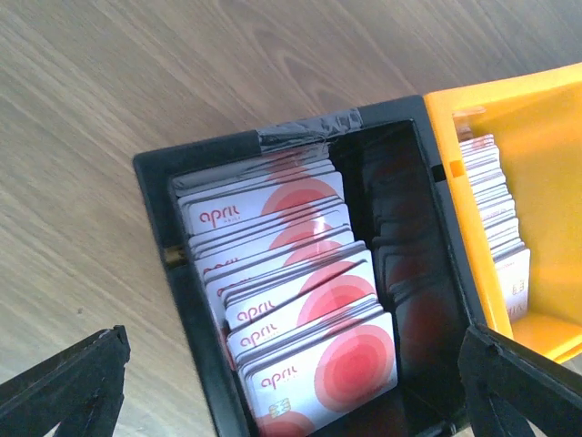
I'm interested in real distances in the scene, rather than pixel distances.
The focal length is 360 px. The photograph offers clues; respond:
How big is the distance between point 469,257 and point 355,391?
0.275ft

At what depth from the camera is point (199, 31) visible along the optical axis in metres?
0.204

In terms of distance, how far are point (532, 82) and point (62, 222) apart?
23.9 cm

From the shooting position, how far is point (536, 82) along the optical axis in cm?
17.2

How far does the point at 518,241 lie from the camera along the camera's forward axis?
0.239m

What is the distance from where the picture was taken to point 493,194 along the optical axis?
9.20 inches

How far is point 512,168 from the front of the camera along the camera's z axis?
9.39 inches

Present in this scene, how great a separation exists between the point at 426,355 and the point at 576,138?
0.155 meters

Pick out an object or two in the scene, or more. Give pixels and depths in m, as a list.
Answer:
- tray (189, 300): 0.115 m

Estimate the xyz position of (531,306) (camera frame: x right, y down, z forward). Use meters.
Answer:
(0.169, 0.059, 0.247)

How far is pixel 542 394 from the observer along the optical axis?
0.211 ft

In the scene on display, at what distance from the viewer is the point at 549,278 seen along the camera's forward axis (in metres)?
0.233

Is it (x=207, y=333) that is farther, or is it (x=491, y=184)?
(x=491, y=184)

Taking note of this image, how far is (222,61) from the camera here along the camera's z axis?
206 millimetres

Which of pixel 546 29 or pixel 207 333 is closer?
pixel 207 333

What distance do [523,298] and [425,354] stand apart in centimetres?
12.0

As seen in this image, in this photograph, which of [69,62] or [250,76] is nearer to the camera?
[69,62]

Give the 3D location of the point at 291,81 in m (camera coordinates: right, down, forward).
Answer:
(0.001, -0.087, 0.219)
